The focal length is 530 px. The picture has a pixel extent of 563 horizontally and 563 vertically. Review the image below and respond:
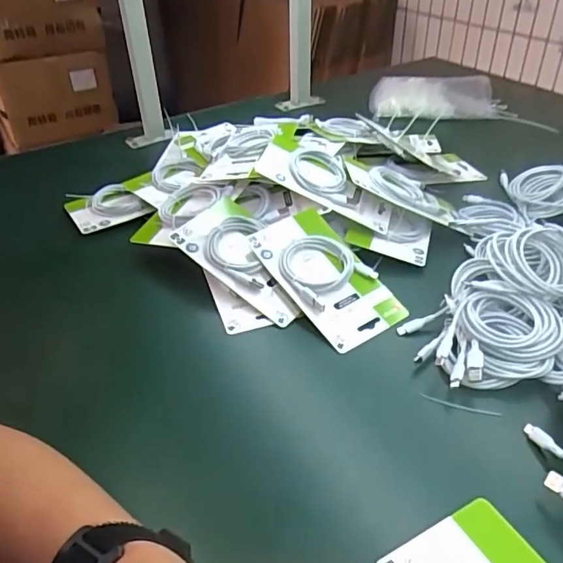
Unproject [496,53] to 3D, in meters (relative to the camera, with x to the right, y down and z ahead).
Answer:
(0.651, -0.689, 1.595)

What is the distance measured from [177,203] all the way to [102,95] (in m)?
1.53

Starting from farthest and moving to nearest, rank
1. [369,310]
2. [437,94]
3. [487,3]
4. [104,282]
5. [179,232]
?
[487,3] → [437,94] → [104,282] → [179,232] → [369,310]

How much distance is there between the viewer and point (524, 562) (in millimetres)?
354

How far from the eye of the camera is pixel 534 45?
144.7cm

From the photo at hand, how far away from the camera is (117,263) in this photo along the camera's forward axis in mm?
706

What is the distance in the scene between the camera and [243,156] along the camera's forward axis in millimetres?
711

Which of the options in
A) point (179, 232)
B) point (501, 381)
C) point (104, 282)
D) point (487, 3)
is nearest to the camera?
point (501, 381)

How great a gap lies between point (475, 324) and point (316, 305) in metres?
0.16

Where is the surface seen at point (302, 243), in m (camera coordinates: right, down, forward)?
(0.024, -0.044, 0.608)

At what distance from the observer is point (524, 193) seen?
0.71m

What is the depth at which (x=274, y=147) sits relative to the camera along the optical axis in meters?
0.69

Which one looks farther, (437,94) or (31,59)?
(31,59)

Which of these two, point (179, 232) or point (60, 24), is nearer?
point (179, 232)

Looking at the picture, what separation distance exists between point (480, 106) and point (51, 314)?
0.81 metres

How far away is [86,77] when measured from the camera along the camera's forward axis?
6.379 feet

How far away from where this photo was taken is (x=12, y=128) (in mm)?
1902

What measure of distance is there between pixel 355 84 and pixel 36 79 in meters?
1.28

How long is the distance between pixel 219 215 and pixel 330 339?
21.5 centimetres

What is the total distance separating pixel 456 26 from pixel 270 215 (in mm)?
1340

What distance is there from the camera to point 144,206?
28.97 inches

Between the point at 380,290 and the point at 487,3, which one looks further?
the point at 487,3

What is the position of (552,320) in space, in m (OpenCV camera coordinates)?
(0.258, 0.037, 0.501)
